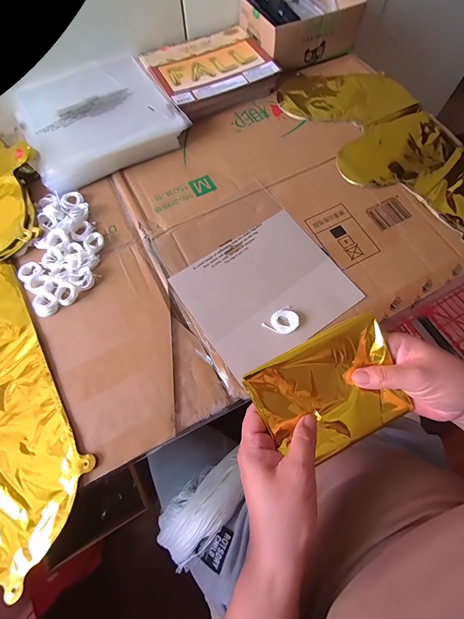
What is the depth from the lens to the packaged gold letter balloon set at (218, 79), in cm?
49.7
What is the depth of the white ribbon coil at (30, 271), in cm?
36.4
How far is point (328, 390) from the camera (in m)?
0.264
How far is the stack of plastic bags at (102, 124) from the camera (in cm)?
46.7
